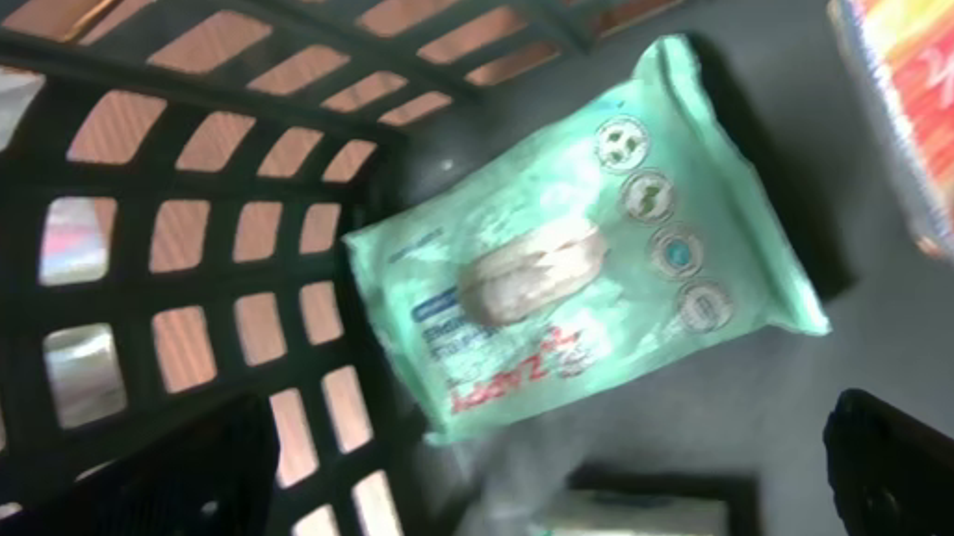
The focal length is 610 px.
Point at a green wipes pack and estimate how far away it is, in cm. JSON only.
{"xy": [596, 260], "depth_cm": 15.8}
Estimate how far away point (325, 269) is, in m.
0.196
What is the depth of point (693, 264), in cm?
15.2
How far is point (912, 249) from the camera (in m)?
0.155
